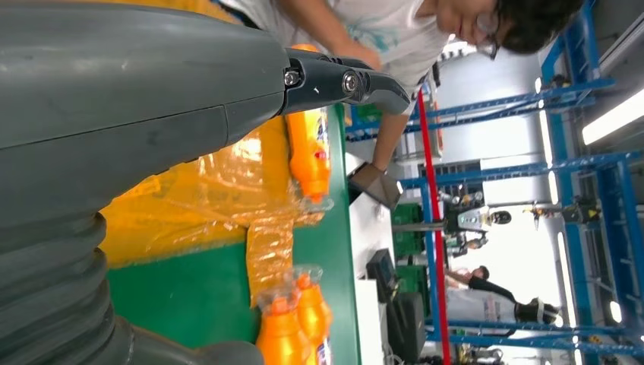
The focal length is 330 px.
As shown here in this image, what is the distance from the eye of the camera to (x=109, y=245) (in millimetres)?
277
